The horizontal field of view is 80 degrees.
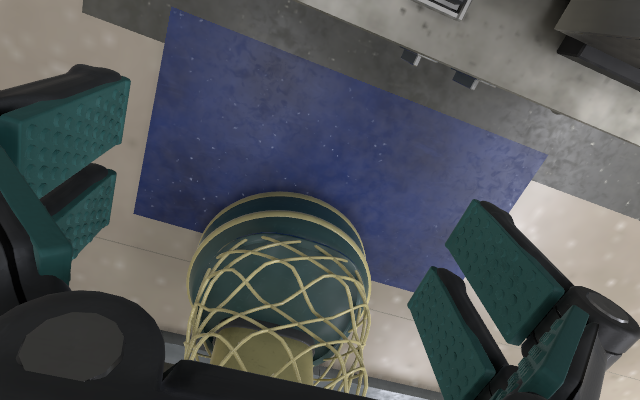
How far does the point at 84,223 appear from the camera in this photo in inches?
4.25

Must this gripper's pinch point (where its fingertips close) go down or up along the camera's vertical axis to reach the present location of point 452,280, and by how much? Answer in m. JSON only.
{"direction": "down", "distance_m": 0.025}

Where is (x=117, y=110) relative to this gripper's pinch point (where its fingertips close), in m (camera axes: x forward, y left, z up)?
(-0.024, 0.047, 0.028)

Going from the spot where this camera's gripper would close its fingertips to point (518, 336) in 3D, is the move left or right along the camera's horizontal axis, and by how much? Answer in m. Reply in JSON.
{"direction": "right", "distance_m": 0.060}

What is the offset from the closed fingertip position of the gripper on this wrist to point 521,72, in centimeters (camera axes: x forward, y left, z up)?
(20.1, -18.4, 11.4)

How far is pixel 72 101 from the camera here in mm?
81

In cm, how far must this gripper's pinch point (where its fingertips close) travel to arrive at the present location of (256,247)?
89.9

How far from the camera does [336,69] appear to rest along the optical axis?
101.9 cm

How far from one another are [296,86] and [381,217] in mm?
495

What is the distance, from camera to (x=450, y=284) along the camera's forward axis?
133mm

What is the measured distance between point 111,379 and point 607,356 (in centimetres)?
9.8

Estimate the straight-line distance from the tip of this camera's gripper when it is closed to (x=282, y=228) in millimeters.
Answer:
898

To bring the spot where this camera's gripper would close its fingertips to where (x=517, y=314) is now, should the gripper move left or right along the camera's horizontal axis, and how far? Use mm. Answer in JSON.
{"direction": "right", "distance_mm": 60}

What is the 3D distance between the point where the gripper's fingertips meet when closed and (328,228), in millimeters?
940

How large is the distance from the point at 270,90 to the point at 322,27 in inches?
8.31

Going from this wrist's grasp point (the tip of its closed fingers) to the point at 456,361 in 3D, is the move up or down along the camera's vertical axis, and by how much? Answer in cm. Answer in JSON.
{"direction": "down", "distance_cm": 4.5}

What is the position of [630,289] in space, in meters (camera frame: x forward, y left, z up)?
(1.433, -1.174, -0.338)

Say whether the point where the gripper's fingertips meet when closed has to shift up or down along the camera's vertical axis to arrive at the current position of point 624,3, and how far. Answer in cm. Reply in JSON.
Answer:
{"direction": "up", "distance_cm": 12.3}

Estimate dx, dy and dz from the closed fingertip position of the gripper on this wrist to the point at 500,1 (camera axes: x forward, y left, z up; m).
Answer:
(0.174, -0.154, 0.162)

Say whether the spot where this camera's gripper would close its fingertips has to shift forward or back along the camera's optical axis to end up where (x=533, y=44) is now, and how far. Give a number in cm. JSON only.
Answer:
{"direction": "forward", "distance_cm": 19.0}
